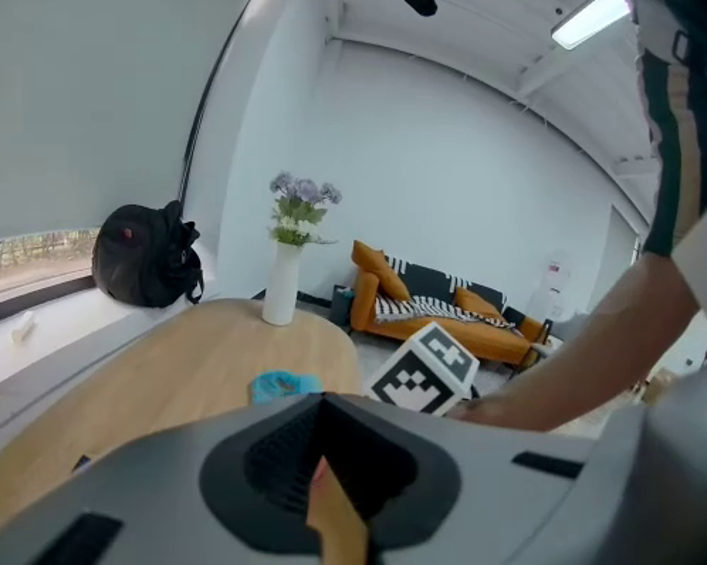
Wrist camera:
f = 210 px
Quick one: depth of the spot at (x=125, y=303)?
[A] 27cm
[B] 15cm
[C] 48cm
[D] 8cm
[C] 48cm
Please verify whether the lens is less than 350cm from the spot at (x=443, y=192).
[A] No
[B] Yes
[B] Yes
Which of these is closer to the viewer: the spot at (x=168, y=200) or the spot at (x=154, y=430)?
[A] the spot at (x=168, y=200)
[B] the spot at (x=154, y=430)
[B] the spot at (x=154, y=430)
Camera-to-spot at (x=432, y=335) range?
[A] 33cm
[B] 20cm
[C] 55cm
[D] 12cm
[B] 20cm
